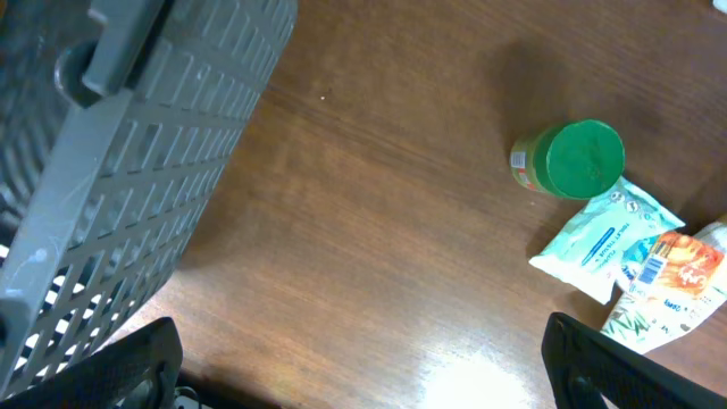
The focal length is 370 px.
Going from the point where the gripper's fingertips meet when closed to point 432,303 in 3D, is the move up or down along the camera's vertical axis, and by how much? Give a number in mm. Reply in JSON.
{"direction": "down", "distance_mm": 75}

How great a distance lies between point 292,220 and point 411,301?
0.157m

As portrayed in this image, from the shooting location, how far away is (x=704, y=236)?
0.359 metres

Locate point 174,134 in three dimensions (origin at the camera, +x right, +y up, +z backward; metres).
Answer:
(-0.104, 0.039, -0.200)

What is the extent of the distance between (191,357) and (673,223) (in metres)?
0.523

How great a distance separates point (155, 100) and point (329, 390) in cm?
37.1

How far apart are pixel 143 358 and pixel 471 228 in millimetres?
355

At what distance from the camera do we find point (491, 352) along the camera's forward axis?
41.5 cm

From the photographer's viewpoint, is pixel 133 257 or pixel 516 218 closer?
pixel 133 257

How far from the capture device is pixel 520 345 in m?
0.414

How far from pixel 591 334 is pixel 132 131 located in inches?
6.99

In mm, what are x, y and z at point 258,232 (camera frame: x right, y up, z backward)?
(-115, -29, -396)

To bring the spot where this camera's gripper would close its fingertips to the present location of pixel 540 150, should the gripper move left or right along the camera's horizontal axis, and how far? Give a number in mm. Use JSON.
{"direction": "right", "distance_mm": 149}

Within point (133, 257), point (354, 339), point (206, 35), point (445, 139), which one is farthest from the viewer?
point (354, 339)

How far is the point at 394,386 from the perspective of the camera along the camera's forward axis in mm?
421

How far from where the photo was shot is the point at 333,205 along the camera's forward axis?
392 mm

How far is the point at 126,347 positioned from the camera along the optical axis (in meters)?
0.076

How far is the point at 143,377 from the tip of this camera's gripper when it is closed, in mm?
50

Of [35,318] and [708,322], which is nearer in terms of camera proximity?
[35,318]

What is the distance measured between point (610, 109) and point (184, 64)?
15.69 inches

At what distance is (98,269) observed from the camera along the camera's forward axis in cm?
19.7

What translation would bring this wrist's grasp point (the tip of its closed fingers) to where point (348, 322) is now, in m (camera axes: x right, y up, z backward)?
(-0.018, -0.096, -0.315)

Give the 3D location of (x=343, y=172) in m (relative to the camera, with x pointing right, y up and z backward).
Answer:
(-0.023, 0.035, -0.387)

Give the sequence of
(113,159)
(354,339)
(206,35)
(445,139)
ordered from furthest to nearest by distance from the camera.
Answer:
(354,339) → (445,139) → (206,35) → (113,159)

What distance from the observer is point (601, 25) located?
0.367 metres

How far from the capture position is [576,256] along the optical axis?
14.52 inches

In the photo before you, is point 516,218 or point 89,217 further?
point 516,218
